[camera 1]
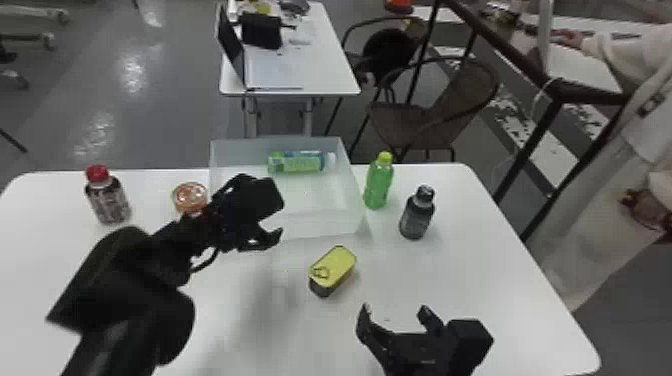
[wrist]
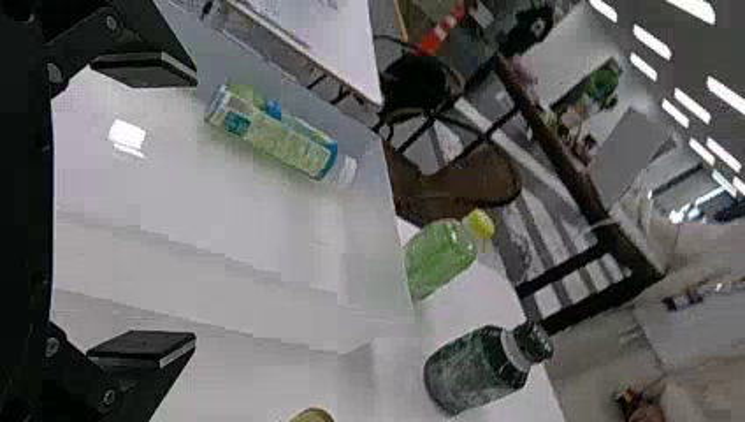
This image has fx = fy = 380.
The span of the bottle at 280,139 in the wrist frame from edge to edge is 5.2 centimeters.
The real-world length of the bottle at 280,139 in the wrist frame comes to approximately 15.0 centimeters.
